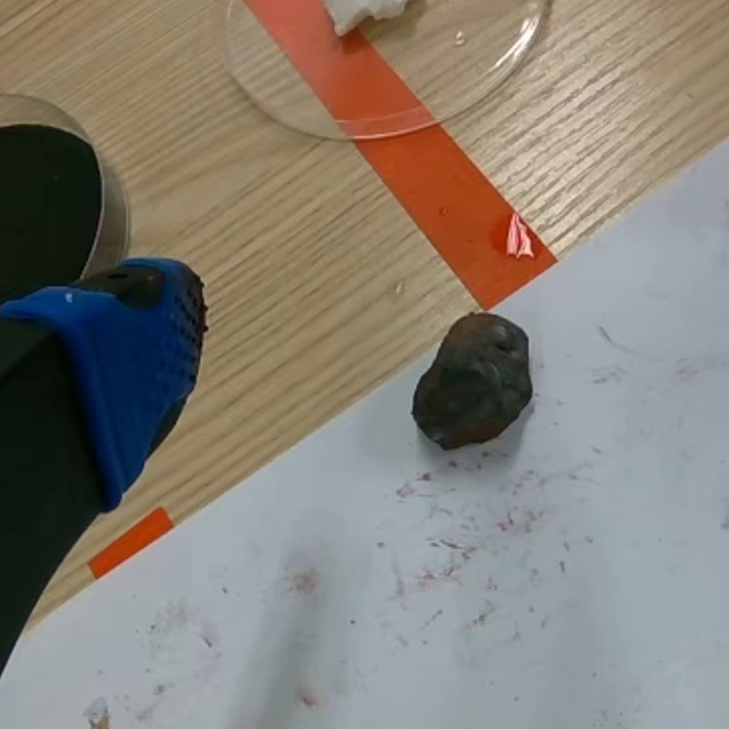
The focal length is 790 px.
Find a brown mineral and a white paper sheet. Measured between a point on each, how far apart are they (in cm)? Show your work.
Brown mineral: pixel (471, 379), depth: about 14.7 cm
White paper sheet: pixel (577, 641), depth: about 14.5 cm
Difference across the image: about 5.2 cm
Depth difference = 14.7 - 14.5 = 0.2 cm
Straight-line distance = sqrt(difference across the image^2 + depth difference^2) = sqrt(5.2^2 + 0.2^2) = 5.2 cm
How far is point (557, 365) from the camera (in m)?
0.166
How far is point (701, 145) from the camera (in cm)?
18.0
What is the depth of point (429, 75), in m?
0.203
